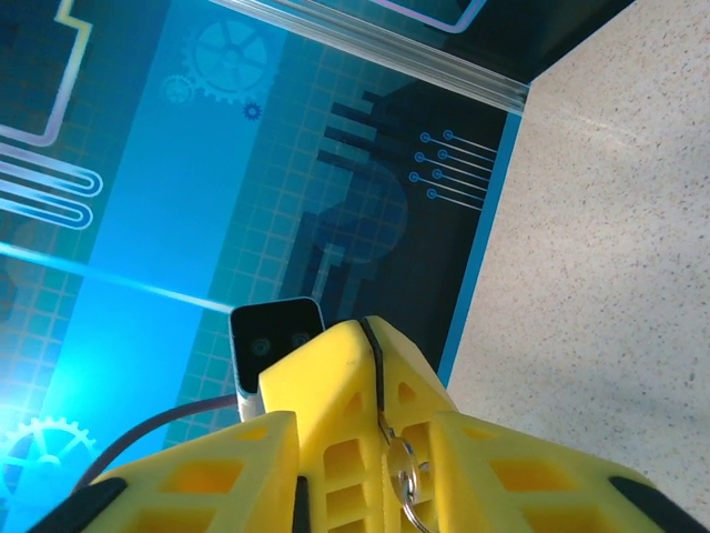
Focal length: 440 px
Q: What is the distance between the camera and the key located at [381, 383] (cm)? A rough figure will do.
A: Roughly 10 cm.
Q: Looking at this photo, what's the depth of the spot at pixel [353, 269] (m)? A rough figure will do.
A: Roughly 0.75 m.
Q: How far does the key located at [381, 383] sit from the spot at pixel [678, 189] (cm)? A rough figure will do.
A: Roughly 38 cm.
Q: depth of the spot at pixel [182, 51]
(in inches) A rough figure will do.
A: Roughly 28 in.
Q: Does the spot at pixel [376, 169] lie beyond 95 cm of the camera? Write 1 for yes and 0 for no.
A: 0
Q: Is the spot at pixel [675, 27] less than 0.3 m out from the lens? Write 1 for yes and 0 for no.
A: 0
